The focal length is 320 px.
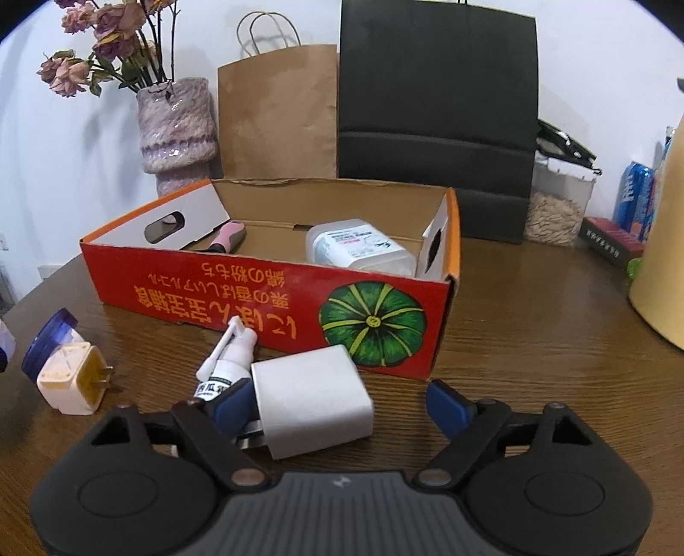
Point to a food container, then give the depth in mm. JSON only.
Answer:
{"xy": [555, 200], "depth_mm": 340}

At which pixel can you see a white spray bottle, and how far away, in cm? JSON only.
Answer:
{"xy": [228, 359], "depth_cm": 16.1}

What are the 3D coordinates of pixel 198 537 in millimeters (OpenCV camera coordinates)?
(-23, 36, 37)

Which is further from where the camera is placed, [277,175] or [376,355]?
[277,175]

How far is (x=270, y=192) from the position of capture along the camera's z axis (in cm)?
38.1

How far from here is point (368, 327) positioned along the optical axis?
0.554 feet

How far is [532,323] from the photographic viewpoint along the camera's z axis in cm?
22.8

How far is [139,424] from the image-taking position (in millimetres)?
70

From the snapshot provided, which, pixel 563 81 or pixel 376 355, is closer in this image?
pixel 376 355

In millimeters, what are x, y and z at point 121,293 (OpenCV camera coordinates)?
(-198, -14, 233)

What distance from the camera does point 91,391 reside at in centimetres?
14.9

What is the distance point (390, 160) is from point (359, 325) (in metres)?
0.27

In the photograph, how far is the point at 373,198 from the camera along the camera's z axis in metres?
0.35

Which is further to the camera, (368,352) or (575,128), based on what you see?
(575,128)

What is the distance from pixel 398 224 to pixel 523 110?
0.22 metres

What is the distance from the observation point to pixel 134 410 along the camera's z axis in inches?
2.98

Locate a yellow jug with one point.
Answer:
(662, 273)

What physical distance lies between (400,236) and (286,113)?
237 millimetres

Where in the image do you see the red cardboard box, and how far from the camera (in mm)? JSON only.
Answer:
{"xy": [264, 300], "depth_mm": 180}

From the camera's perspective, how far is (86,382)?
0.475ft

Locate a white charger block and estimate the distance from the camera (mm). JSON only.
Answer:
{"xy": [310, 400], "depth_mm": 137}

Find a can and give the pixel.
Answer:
[636, 197]
